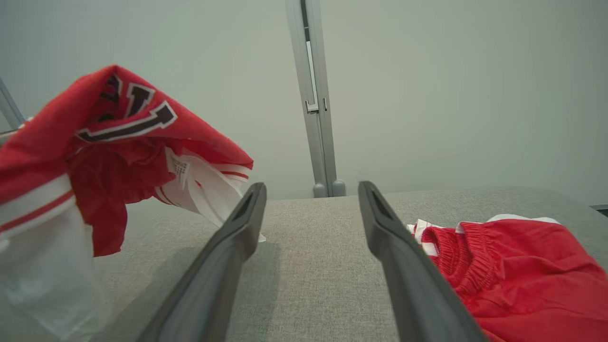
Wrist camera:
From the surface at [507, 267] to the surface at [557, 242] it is 0.08 metres.
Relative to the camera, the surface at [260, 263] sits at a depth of 0.28 metres.
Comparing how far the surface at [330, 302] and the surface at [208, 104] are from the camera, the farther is the surface at [208, 104].
